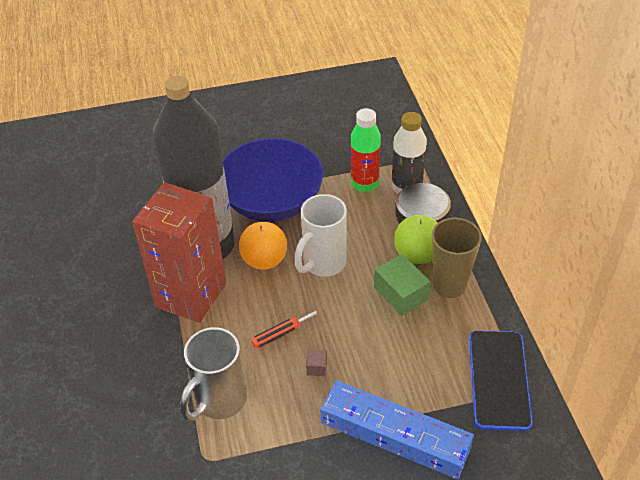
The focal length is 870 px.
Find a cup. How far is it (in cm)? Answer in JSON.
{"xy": [452, 264], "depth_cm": 119.6}
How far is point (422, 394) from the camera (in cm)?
115.8
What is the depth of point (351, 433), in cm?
111.4
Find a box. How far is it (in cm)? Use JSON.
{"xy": [181, 251], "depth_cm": 112.9}
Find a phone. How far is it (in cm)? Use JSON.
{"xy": [499, 381], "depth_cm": 115.8}
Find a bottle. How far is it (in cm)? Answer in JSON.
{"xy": [365, 152], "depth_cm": 134.9}
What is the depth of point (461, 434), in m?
1.076
